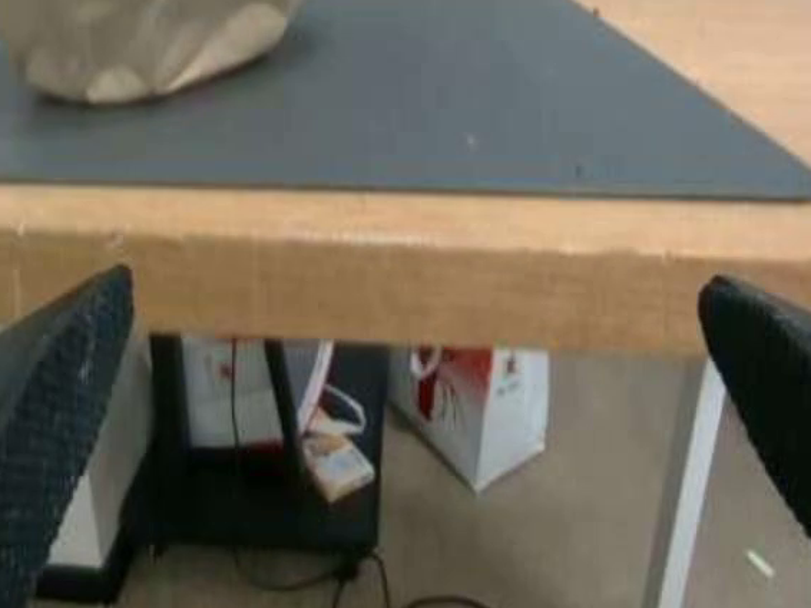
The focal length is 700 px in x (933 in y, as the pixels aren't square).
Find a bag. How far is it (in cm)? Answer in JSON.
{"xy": [474, 399], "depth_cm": 122.1}
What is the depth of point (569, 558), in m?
1.14
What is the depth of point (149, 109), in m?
0.24
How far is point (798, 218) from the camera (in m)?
0.17
